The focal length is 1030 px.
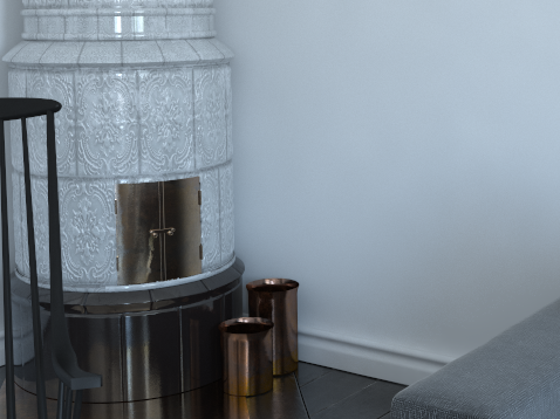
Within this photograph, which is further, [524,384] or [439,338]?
[439,338]

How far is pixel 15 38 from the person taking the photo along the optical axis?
138 inches

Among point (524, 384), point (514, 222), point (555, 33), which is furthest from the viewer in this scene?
point (514, 222)

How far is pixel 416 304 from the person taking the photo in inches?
127

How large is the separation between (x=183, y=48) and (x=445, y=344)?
1.21 meters

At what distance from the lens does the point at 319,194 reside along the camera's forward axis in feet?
11.2

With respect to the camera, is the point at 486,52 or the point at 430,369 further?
the point at 430,369

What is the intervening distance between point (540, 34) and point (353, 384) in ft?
4.12

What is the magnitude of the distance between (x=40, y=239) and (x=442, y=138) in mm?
1260

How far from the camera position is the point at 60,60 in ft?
10.1

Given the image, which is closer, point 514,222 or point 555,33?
point 555,33

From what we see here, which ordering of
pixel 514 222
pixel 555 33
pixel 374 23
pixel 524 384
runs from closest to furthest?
pixel 524 384 → pixel 555 33 → pixel 514 222 → pixel 374 23

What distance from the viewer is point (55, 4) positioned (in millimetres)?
3133

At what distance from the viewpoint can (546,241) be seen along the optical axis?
2915 mm

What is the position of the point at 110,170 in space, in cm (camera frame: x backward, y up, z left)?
(-313, 12, 50)

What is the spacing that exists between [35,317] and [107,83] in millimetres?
1215

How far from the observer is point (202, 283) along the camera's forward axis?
3301mm

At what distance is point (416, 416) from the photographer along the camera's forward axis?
188 centimetres

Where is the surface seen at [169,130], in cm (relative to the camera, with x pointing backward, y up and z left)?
(-316, 24, 33)

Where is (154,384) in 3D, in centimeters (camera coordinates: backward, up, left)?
(-325, -53, 38)

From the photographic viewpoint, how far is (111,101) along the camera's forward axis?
3094 mm

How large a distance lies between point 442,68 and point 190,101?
778 millimetres

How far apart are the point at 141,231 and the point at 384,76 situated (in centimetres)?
88
